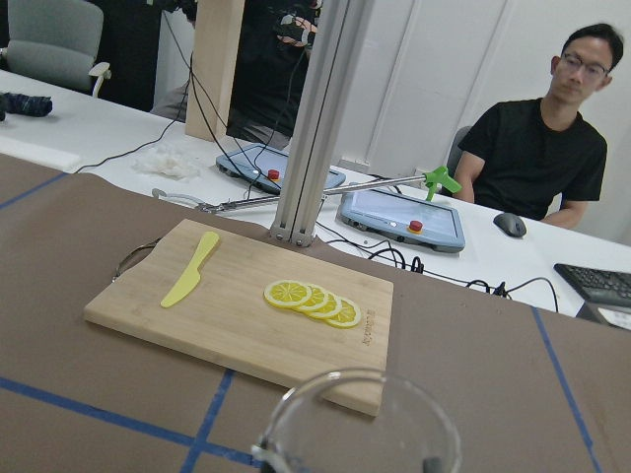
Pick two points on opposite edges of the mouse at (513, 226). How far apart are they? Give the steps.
Physical size ≈ 8.7 cm
Edge pixels: (500, 214), (524, 235)
Size in the image = √((524 − 500)² + (235 − 214)²) = 32 px
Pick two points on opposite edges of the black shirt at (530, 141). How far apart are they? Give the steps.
Physical size ≈ 38.8 cm
Edge pixels: (519, 102), (550, 203)
Size in the image = √((550 − 519)² + (203 − 102)²) = 106 px
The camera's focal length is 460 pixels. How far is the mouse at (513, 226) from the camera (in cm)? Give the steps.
Distance from the camera = focal length × physical size ÷ size in the image = 460 × 8.7 ÷ 32 = 125.1 cm
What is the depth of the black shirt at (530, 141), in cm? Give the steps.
Distance from the camera = focal length × physical size ÷ size in the image = 460 × 38.8 ÷ 106 = 168.4 cm
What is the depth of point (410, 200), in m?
1.206
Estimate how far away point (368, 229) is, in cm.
105.0
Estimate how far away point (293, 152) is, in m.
0.652
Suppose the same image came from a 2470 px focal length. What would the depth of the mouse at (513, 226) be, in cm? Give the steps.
Distance from the camera = focal length × physical size ÷ size in the image = 2470 × 8.7 ÷ 32 = 671.5 cm
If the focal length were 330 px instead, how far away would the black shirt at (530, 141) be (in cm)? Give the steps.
Distance from the camera = focal length × physical size ÷ size in the image = 330 × 38.8 ÷ 106 = 120.8 cm
